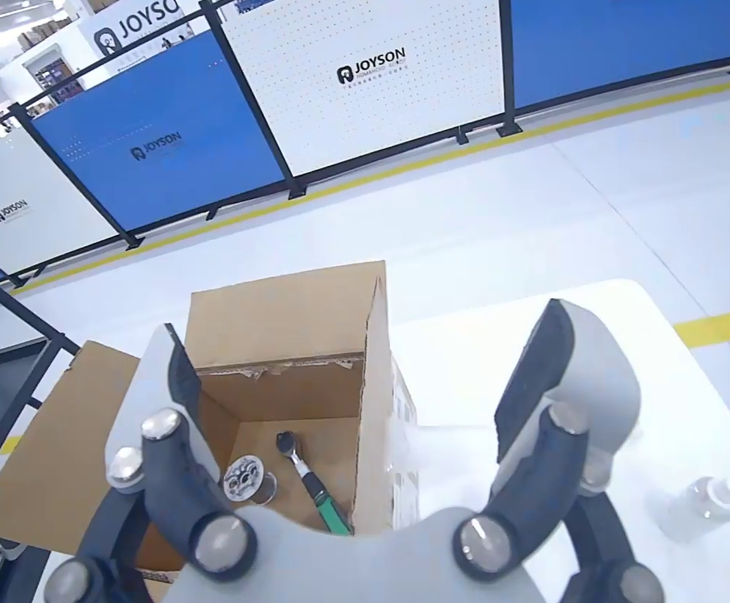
From where the picture was taken, the wrench at (305, 474) is about 0.5 m away.
Relative to the camera, pixel (54, 202) sits at a depth of 2.3 m.
Between pixel (56, 219) and pixel (615, 75), the one more in the foreground is pixel (615, 75).
Relative to the camera, pixel (213, 259) sits at a depth of 2.1 m.
